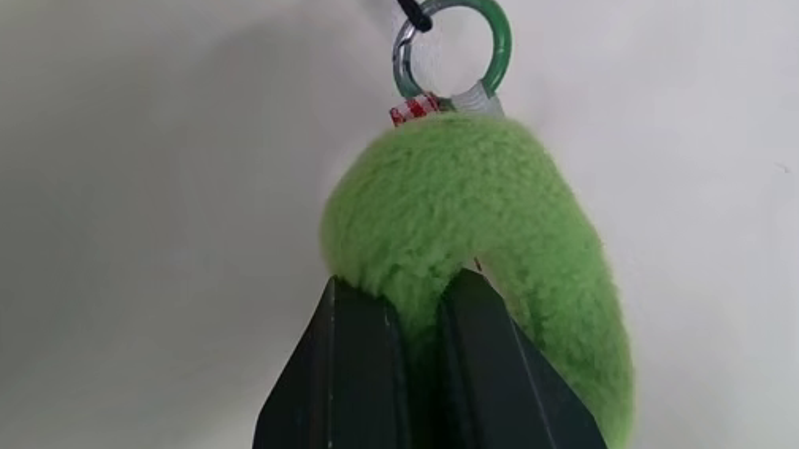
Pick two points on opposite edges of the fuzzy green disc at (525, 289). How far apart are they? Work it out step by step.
Real span ≈ 5.5 cm
Edges: (370, 146), (633, 389)
Span in pixels = √((633 − 370)² + (389 − 146)²) = 358 px
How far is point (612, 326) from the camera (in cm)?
9.5
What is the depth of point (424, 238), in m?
0.082
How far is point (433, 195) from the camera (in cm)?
8.4
